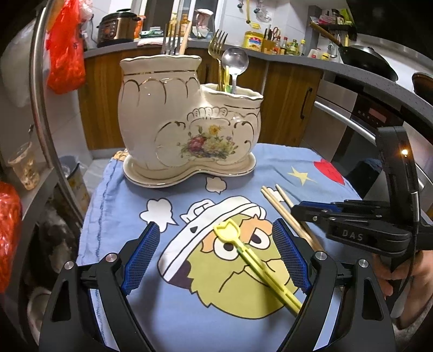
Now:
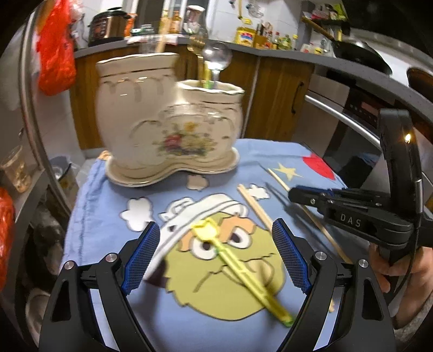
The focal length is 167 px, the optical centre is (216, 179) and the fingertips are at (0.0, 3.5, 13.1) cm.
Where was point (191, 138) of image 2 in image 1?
[214, 141]
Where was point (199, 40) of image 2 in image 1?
[219, 44]
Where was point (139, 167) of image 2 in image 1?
[161, 168]
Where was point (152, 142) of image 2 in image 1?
[176, 143]
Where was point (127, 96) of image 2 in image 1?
[152, 96]
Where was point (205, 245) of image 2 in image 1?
[226, 246]
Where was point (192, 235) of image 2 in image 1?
[215, 236]
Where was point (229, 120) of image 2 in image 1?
[250, 125]
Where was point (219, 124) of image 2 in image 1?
[241, 128]
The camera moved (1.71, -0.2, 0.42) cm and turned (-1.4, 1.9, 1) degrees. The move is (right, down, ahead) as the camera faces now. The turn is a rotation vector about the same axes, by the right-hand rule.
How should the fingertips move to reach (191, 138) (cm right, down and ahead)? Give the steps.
Same point in image 1: (214, 141)
Lens distortion: small
With the camera's turn undone = (214, 141) rotated by (1.4, -1.9, -1) degrees = (208, 137)
Parallax in x = 208 - 191 = 17 px
Pixels from centre = 208 - 216 = -8 px
Depth = (focal length * move right - pixels from centre * move ahead) / parallax = (167 * 1.71 - (-8) * 0.42) / 17 = (285.57 - (-3.36)) / 17 = 288.93 / 17 = 17.0 cm
Right of the camera ≈ -2.7 cm
Down from the camera ≈ -4.3 cm
From the fingertips = (right, down, depth) - fingertips = (-2.7, -4.3, 17.0) - (0.0, 3.5, 13.1) = (-2.7, -7.8, 3.9) cm
Between the fingers? no
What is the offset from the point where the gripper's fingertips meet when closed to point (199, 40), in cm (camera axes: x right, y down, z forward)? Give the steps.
Same point in image 1: (219, 44)
Lens distortion: too large to triangulate
Depth ≈ 18.5 cm
Right of the camera ≈ -2.6 cm
Down from the camera ≈ -20.8 cm
From the fingertips = (right, down, depth) - fingertips = (-2.6, -20.8, 18.5) - (0.0, 3.5, 13.1) = (-2.6, -24.3, 5.4) cm
Between the fingers? no
